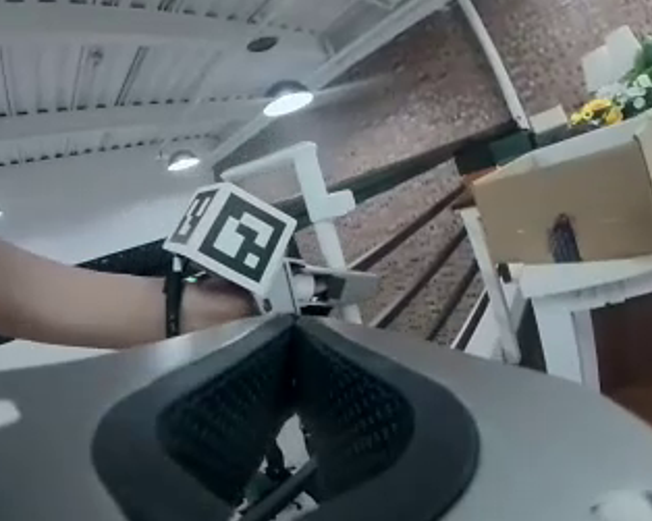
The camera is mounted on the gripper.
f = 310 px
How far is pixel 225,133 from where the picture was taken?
About 16.5 feet.

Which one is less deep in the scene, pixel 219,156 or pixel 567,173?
Pixel 567,173 is nearer the lens.

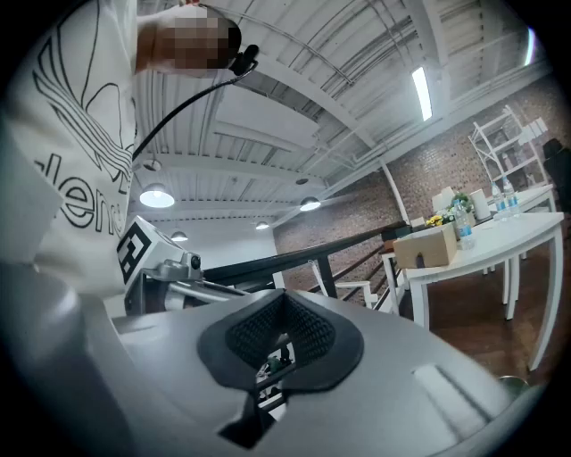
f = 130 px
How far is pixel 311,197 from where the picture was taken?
About 10.1 feet.

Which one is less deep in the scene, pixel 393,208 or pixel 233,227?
Pixel 393,208 is nearer the lens.

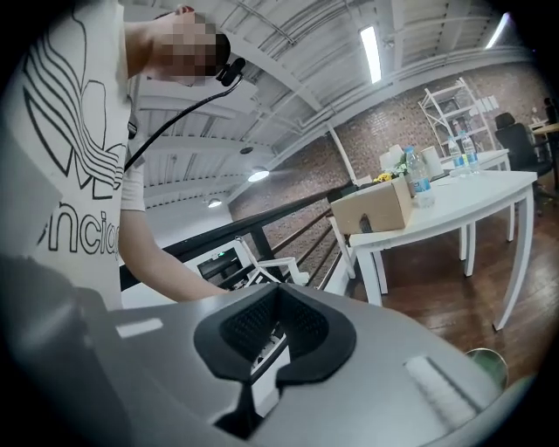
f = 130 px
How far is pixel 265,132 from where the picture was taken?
About 9.6 feet.

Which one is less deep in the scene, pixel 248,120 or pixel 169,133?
Pixel 169,133 is nearer the lens.

